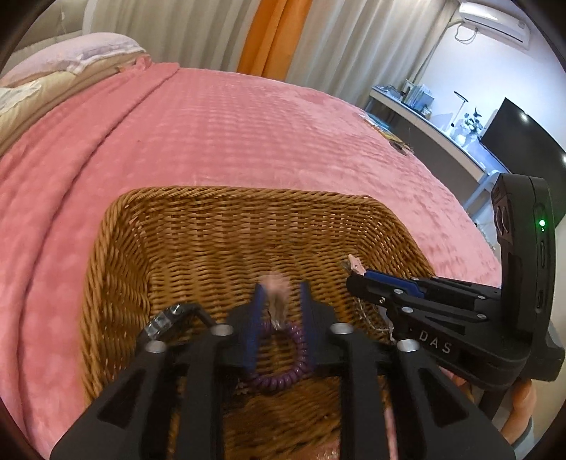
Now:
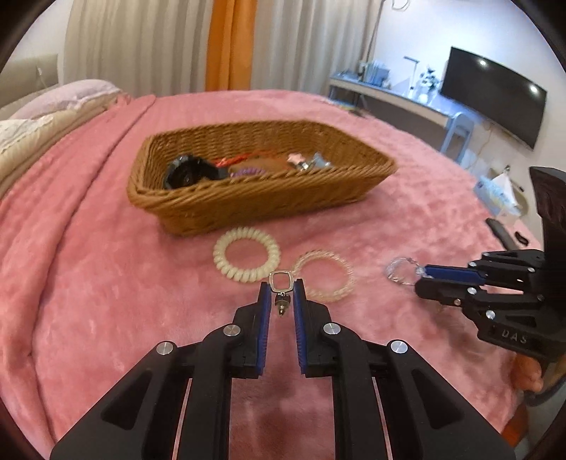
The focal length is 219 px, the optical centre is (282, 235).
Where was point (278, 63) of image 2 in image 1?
[322, 59]
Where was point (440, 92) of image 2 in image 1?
[480, 140]
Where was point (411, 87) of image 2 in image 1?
[452, 123]
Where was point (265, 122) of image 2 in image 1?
[308, 199]
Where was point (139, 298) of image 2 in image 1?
out of view
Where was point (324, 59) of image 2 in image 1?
[371, 68]
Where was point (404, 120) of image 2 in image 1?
[435, 156]
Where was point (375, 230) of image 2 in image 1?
hidden
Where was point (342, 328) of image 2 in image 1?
on the gripper
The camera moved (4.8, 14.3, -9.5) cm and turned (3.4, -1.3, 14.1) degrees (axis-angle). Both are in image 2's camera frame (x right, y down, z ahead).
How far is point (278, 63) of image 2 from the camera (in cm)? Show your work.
Same point in image 1: (322, 59)
Lens distortion: too large to triangulate
Estimated depth ≈ 156.7 cm
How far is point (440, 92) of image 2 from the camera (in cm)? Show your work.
Same point in image 1: (480, 140)
Lens distortion: too large to triangulate
Estimated depth ≈ 120.1 cm
